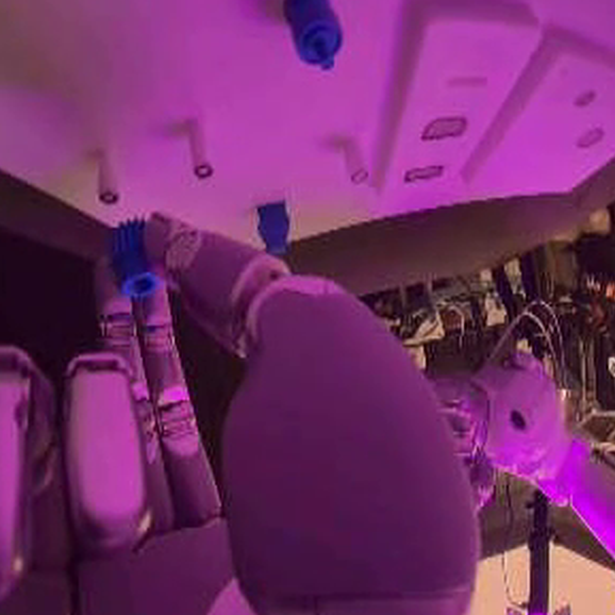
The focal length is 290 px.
What's the range from the camera to the spot at 105,228 (centimeters)?
14.6
Which lies at the greater depth: the spot at 420,179 or the spot at 294,122?
spot at 420,179
Can you tell how far the spot at 358,111 is from the camera (centimeters)?
12.3
Range to the spot at 135,171 (centimeters)?
11.0
Please compute the straight-line distance between the spot at 135,171 and the spot at 358,111. [centimeters]
10.4
